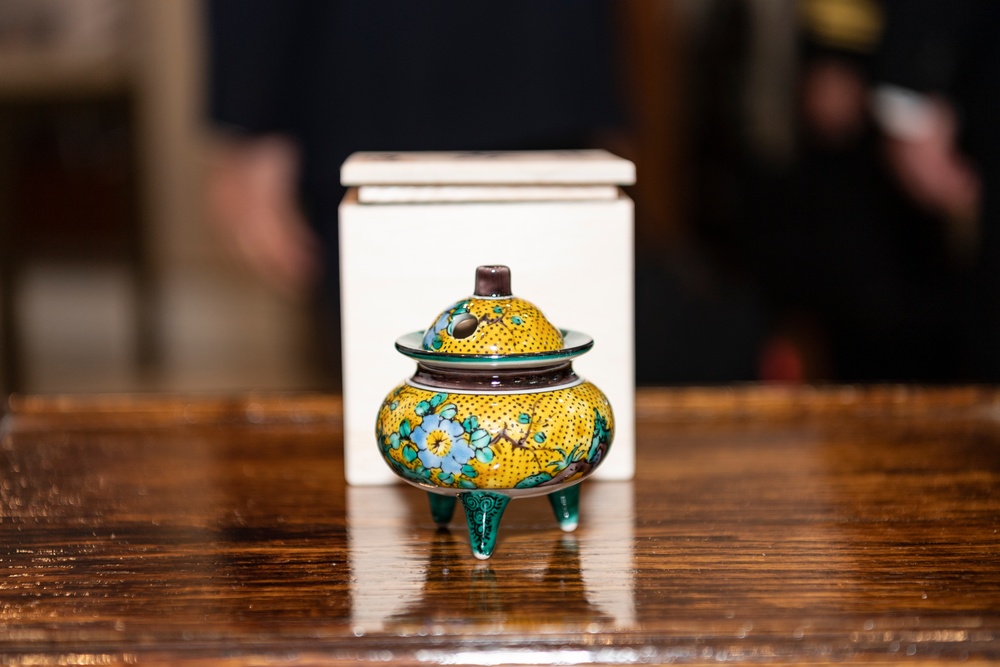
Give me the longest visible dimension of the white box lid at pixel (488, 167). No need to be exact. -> 114 millimetres
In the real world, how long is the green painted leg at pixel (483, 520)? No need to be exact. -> 23 millimetres
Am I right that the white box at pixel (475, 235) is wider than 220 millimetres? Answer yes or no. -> no
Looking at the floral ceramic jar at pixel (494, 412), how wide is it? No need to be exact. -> 76 millimetres
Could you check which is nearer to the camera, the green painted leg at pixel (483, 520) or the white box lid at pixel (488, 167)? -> the green painted leg
